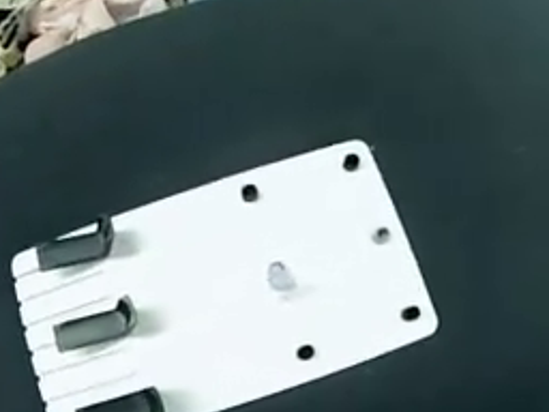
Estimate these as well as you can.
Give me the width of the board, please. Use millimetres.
About 160 millimeters
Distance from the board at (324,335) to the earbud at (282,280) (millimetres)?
About 53 millimeters
